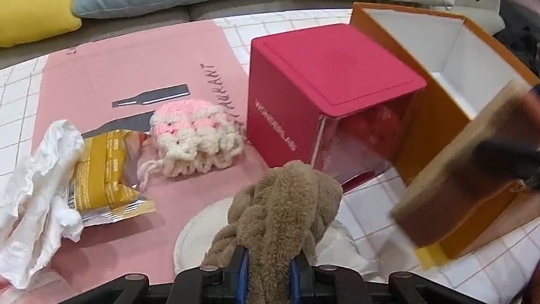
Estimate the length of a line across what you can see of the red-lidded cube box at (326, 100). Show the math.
Real span ≈ 15.2 cm
Endpoints: (249, 77), (405, 125)
Span in the image = √((405 - 249)² + (125 - 77)²) = 163 px
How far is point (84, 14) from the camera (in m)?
0.485
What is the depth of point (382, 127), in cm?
29.4
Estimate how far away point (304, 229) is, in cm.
13.7
